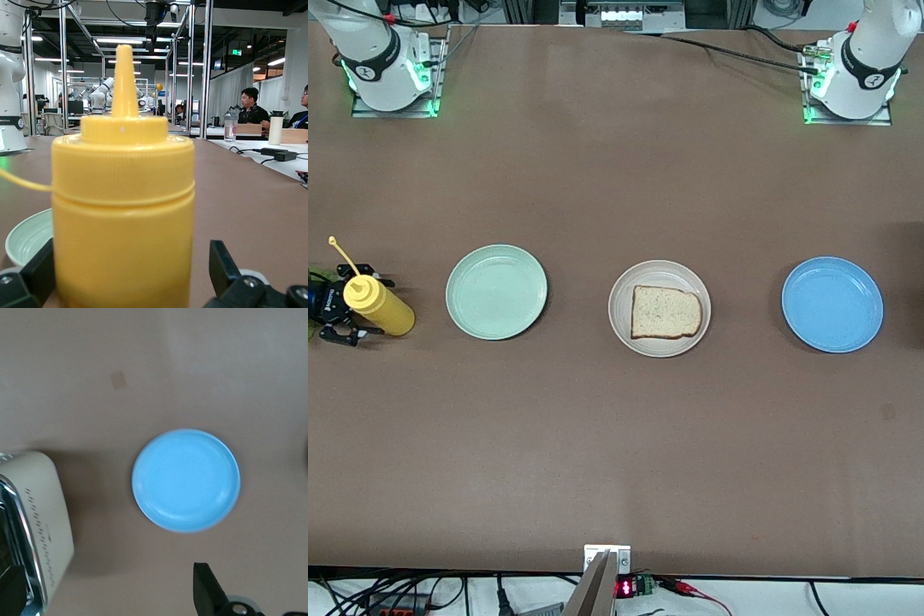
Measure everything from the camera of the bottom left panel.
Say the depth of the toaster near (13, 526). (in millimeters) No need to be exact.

about 382 mm

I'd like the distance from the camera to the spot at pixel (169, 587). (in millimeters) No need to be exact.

about 613 mm

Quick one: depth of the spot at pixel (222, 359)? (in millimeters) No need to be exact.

about 513 mm

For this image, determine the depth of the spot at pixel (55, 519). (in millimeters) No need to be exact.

about 482 mm

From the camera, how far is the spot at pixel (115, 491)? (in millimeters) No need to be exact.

about 563 mm

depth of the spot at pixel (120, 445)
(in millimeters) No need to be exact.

about 544 mm

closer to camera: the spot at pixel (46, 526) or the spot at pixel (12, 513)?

the spot at pixel (12, 513)

